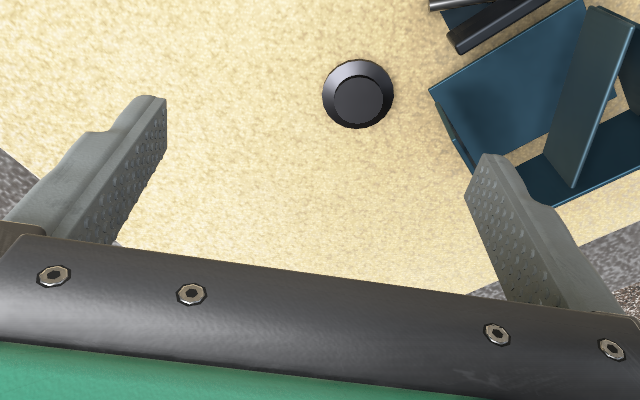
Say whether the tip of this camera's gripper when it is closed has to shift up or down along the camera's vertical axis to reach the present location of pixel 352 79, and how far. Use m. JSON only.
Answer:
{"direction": "up", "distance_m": 0.058}

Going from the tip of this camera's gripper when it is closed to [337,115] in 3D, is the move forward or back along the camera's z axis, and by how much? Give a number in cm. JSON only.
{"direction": "forward", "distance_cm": 14.5}

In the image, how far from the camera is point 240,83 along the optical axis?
0.30m

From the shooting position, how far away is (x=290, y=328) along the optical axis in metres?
0.07

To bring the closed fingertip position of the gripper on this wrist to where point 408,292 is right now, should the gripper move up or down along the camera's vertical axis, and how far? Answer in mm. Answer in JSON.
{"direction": "down", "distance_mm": 34}

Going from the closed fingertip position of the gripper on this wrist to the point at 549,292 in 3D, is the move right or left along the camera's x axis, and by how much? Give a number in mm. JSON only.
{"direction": "right", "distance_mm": 55}

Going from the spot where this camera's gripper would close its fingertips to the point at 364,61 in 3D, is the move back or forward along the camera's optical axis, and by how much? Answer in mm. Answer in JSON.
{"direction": "forward", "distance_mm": 126}

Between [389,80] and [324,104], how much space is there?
45mm

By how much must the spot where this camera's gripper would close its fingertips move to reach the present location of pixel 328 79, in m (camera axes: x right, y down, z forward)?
(0.004, -0.061, 0.133)

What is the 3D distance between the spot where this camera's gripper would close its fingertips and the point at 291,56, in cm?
15.0

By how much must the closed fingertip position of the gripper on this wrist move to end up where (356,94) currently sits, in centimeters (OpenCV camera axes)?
(2.2, -5.0, 13.0)

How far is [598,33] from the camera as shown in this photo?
0.24 metres

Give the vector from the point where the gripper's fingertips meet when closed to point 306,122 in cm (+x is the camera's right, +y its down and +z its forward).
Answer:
(-1.1, -3.6, 15.5)

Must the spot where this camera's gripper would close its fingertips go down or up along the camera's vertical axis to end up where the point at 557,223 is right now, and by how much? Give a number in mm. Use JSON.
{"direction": "down", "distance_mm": 25}

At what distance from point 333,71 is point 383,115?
0.05 meters

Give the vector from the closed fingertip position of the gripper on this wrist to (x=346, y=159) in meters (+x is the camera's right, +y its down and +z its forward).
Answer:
(0.018, -0.012, 0.172)

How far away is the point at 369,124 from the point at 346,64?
0.147 ft

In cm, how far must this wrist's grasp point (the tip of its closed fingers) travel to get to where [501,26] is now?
14.7

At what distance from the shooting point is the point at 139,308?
0.07 meters

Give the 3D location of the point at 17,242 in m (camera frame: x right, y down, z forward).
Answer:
(-0.049, 0.007, 0.073)
